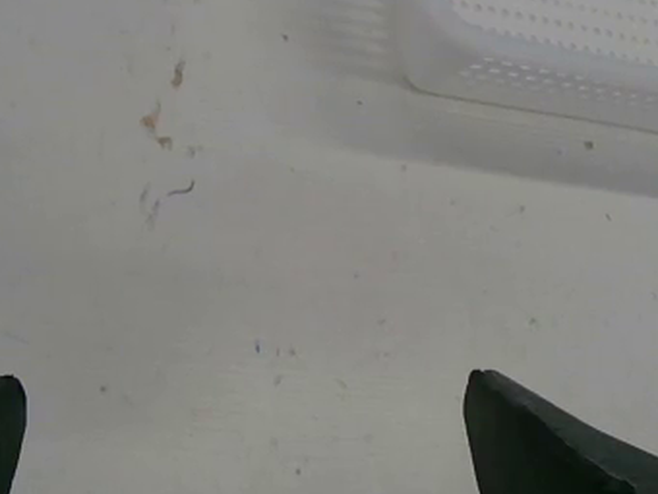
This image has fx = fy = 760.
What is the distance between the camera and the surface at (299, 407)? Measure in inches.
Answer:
14.8 in
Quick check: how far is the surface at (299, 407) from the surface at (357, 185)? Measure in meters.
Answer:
0.127 m
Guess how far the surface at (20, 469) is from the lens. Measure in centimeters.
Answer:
32.9 cm
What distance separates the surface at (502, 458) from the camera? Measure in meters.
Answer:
0.127 m
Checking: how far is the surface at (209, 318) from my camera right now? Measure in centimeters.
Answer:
37.6 cm
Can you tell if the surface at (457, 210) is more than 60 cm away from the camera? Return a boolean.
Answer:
False
